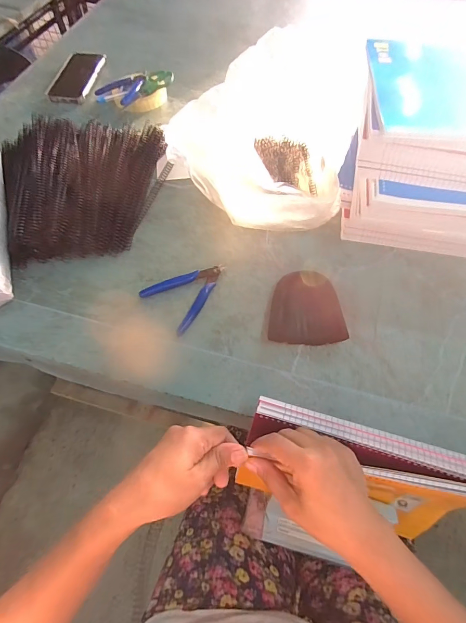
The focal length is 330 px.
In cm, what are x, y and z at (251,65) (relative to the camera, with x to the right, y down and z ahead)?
(3.1, -40.4, 54.3)

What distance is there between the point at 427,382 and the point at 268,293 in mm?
231

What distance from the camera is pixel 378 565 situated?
0.841 ft

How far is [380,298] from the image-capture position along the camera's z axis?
0.467m

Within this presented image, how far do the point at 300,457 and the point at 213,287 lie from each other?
10.27 inches

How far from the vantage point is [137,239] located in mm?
516

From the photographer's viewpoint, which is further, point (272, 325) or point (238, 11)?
point (238, 11)

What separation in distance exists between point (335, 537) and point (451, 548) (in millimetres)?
1128

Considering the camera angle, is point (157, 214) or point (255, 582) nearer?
point (255, 582)

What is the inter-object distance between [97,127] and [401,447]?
68.1 cm

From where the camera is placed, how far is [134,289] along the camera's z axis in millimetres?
478

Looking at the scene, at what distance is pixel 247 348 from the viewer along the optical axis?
0.432 metres

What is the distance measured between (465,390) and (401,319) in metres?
0.112

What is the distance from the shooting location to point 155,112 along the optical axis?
0.684 m

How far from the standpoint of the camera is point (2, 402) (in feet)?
4.082

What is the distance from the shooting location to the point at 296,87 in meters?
0.565

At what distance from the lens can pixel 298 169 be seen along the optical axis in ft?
1.902

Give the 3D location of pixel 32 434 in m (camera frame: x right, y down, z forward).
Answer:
(-0.727, 0.446, 1.205)

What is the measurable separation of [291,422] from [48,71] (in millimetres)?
951

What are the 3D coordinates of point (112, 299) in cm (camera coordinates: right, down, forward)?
(-17.1, -1.7, 47.0)

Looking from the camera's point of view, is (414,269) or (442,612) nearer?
(442,612)

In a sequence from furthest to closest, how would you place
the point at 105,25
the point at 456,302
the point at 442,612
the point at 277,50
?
the point at 105,25
the point at 277,50
the point at 456,302
the point at 442,612

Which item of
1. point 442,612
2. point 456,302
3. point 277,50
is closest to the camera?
point 442,612
